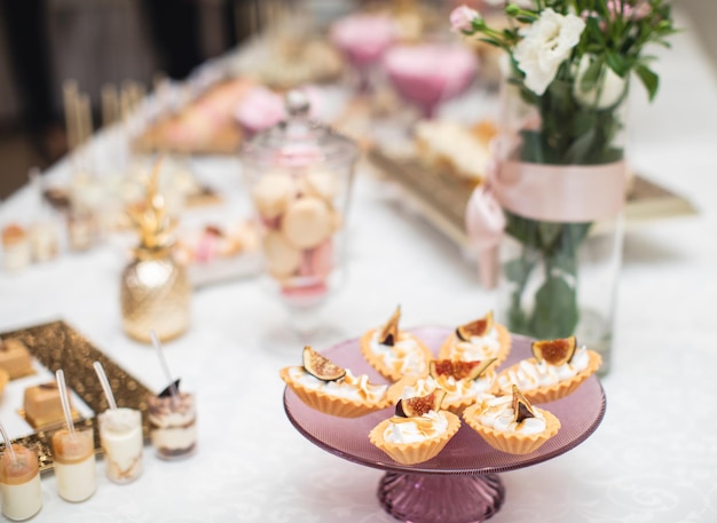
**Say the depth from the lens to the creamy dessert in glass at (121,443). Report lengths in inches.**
The depth is 42.3 in.

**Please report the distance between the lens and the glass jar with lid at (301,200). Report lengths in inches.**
I'd say 49.0 in.

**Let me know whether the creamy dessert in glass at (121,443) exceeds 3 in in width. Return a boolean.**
false

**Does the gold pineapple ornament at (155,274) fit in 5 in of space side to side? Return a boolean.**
true

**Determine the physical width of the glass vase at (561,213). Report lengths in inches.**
Best guess: 4.0 in.

